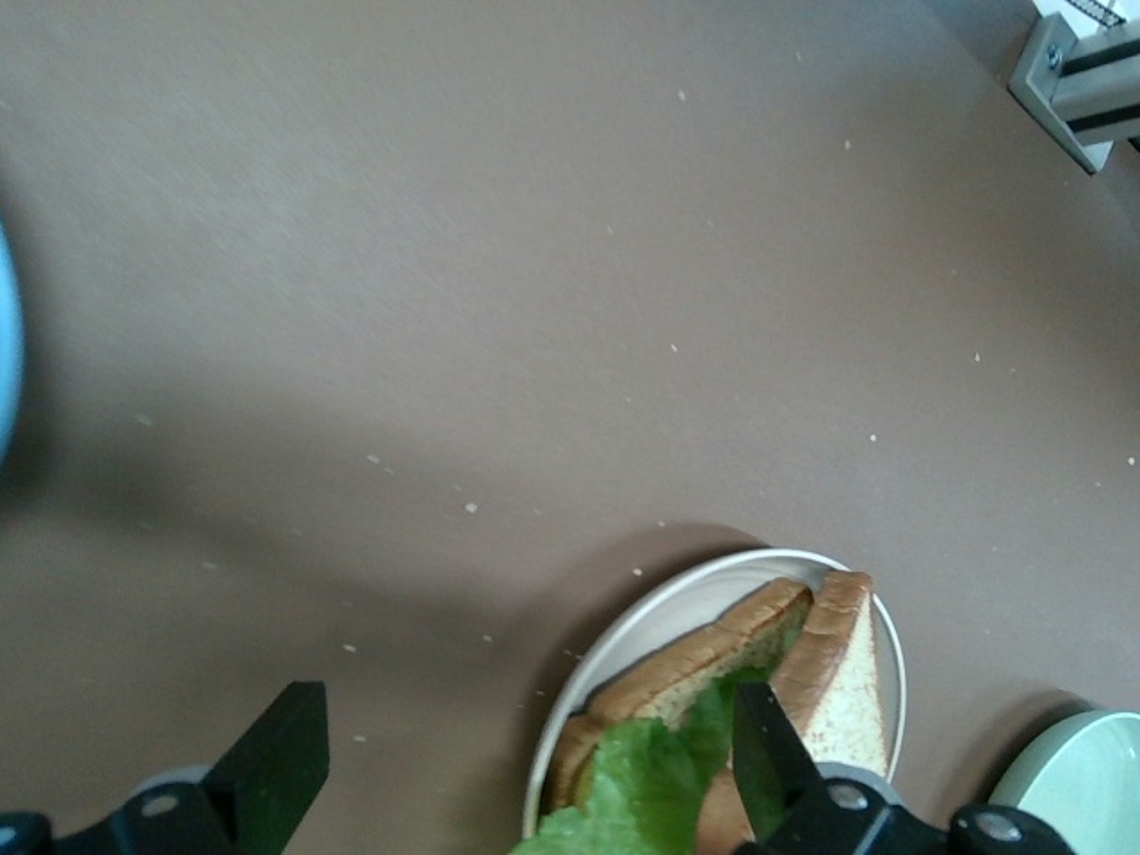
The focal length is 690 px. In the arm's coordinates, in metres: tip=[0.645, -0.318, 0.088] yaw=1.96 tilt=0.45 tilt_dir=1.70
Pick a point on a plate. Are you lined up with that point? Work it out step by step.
Plate: at (695, 597)
Where the gripper would land: (433, 560)
Error right in the picture ≈ 0.107 m
Error up in the picture ≈ -0.034 m
Picture right, in the arm's axes = (cos(yaw), sin(yaw)) = (cos(1.96), sin(1.96)) = (-0.379, 0.925)
Picture up, in the arm's axes = (-sin(yaw), cos(yaw)) = (-0.925, -0.379)
Move = error right * picture right + error up * picture up = 0.107 * (-0.379, 0.925) + (-0.034) * (-0.925, -0.379) = (-0.009, 0.112) m
Target = tip + move = (0.645, -0.318) + (-0.009, 0.112) = (0.636, -0.206) m
Distance to move = sqrt((-0.009)^2 + 0.112^2) = 0.112 m
Lined up (within 0.02 m)? 0.112 >= 0.02, so no
